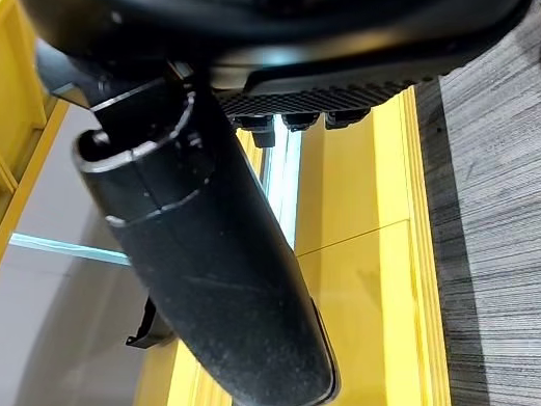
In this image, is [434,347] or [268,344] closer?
[268,344]

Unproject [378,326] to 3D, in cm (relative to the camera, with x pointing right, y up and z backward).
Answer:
(20.8, -23.6, -61.5)

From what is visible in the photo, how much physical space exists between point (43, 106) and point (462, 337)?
39.51 inches

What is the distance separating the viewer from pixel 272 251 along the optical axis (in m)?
0.065

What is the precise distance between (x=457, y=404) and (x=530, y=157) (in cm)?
51.1

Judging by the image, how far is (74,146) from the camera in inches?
2.25

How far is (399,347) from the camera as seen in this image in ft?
1.844

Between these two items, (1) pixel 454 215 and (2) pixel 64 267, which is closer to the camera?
(1) pixel 454 215

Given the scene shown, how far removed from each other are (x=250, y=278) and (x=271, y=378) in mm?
28

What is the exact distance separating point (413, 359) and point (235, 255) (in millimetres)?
588

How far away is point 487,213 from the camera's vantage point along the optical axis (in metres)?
0.682

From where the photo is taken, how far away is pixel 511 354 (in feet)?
1.919

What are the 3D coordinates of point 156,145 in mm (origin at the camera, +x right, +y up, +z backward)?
(-18, 9, -49)

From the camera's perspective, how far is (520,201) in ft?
2.071

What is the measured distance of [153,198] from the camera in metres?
0.052

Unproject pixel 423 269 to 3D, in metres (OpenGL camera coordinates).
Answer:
(0.276, -0.119, -0.578)

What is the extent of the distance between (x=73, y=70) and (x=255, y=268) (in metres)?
0.048

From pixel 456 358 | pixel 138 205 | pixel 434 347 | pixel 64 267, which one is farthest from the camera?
pixel 64 267

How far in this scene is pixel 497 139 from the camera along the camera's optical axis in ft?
2.275

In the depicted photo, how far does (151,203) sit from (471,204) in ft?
2.672

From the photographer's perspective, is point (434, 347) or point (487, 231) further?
point (487, 231)

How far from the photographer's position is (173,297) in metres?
0.060

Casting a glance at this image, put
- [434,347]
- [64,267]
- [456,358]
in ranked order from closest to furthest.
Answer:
[434,347] → [456,358] → [64,267]
